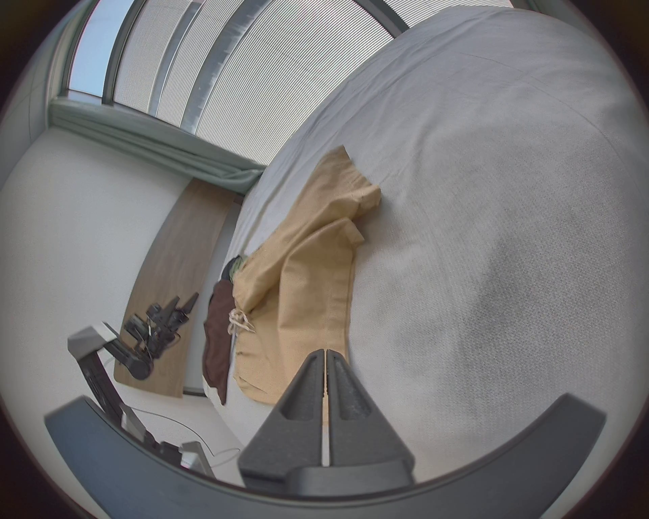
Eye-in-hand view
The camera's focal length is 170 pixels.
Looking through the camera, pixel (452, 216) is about 13.3cm away.
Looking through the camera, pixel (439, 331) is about 11.6cm away.
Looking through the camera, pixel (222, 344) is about 46.0cm away.
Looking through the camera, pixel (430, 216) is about 15.2cm away.
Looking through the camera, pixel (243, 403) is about 31.2cm away.
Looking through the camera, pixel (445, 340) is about 11.0cm away.
